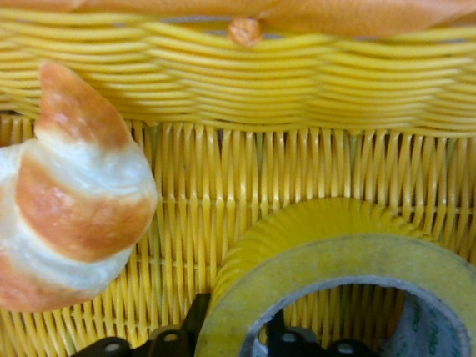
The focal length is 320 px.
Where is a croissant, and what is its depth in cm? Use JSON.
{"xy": [67, 196], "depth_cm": 9.9}
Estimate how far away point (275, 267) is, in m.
0.103
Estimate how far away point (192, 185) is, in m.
0.147
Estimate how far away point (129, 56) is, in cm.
9.7
